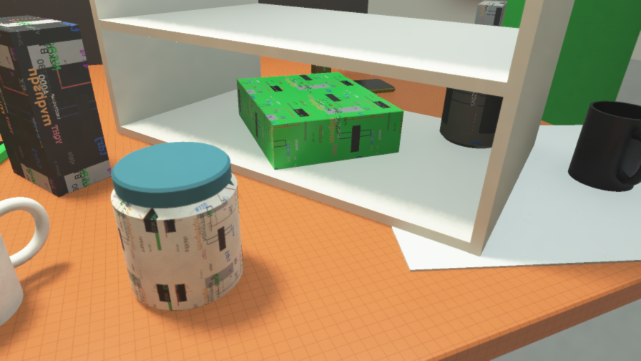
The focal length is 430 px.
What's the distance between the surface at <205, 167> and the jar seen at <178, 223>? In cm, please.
4.4
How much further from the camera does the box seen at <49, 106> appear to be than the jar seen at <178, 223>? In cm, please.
14.7
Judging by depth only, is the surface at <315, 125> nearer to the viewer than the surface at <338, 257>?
nope
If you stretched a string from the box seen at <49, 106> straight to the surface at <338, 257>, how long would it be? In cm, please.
32.1
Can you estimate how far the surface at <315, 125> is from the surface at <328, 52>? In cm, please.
11.2
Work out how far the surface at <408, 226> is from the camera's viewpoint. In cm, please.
41.0
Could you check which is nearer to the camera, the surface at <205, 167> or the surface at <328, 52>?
surface at <205, 167>
